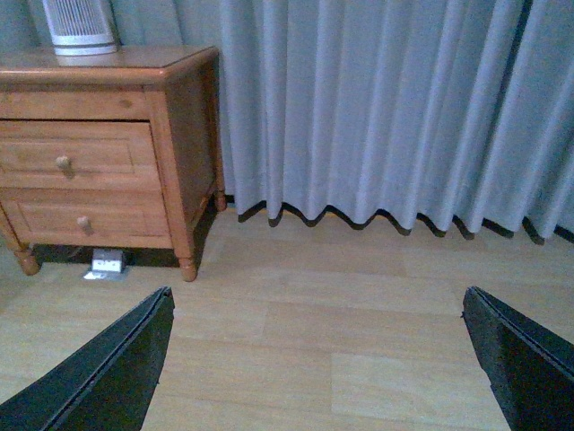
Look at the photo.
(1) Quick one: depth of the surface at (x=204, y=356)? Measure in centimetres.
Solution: Approx. 72 cm
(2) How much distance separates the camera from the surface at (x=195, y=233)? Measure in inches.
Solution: Approx. 42 in
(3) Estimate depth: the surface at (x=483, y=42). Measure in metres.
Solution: Approx. 0.76 m
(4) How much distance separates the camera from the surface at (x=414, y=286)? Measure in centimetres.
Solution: Approx. 89 cm
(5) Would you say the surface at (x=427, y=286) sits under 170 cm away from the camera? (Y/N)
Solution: Y
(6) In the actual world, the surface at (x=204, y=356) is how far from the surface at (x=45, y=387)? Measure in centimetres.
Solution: Approx. 71 cm
